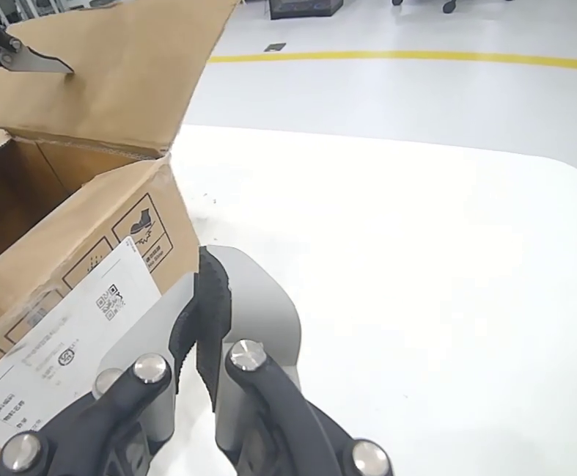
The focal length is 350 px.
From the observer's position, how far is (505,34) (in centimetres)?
215.8

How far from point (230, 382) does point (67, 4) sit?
18.441 ft

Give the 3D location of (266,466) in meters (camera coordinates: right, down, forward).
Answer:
(-0.005, 0.050, 0.072)

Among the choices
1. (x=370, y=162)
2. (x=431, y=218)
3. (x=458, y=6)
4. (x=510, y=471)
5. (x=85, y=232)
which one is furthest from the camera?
(x=458, y=6)

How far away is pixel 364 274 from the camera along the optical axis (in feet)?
1.110

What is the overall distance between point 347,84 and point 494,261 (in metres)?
1.796

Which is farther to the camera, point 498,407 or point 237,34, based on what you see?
point 237,34

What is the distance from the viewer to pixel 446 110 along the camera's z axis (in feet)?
5.553

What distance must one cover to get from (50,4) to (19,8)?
42.9 cm

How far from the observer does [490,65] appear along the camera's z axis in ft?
6.334

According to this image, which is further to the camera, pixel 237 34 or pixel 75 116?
pixel 237 34

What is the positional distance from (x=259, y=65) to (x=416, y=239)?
217.8 cm

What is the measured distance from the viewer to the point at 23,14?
4.054 meters

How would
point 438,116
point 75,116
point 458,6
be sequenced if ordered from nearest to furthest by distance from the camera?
point 75,116, point 438,116, point 458,6

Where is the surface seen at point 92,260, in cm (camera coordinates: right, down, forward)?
(-11.7, 1.3, 18.8)

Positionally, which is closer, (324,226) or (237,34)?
(324,226)

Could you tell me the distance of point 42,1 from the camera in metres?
4.024

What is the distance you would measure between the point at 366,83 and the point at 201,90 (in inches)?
36.37

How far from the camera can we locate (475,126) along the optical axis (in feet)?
5.212

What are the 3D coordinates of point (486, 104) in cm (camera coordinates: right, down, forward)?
(80.3, -54.4, 169.2)

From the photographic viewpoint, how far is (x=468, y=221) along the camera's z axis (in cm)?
37.5

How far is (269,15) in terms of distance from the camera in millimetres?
2863

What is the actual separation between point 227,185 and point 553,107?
5.526ft
